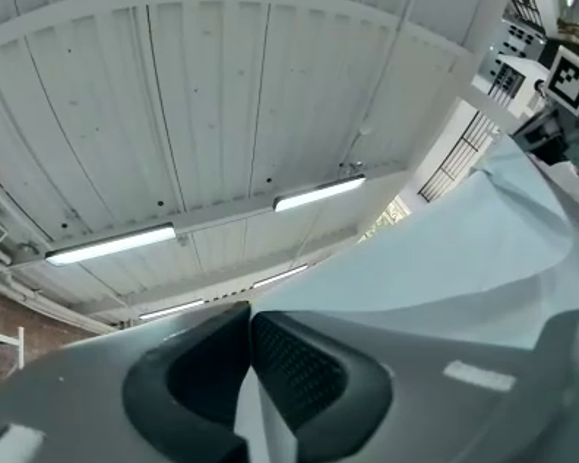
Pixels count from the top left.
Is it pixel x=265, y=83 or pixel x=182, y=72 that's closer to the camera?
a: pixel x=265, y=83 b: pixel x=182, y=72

b

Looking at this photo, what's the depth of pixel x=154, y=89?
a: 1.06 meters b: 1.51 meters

a

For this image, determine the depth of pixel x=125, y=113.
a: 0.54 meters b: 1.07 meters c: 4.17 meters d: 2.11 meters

b

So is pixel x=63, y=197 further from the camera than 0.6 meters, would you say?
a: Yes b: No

a

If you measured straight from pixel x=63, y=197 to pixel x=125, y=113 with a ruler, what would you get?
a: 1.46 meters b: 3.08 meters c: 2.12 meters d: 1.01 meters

d

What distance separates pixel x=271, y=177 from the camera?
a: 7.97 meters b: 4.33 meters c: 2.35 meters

c

